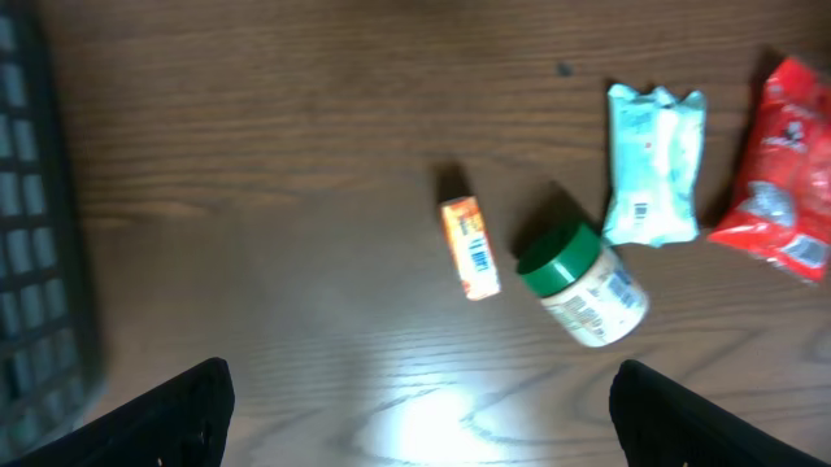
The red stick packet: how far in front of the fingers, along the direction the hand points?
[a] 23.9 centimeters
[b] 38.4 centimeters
a

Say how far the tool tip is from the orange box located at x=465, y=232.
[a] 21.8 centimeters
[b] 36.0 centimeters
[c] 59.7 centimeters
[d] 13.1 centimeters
a

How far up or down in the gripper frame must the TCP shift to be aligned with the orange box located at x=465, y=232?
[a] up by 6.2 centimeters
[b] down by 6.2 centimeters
b

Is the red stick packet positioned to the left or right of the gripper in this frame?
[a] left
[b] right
b

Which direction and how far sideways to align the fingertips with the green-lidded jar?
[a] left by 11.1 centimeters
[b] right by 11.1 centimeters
b

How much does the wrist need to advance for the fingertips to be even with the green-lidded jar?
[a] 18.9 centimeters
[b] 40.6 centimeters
a

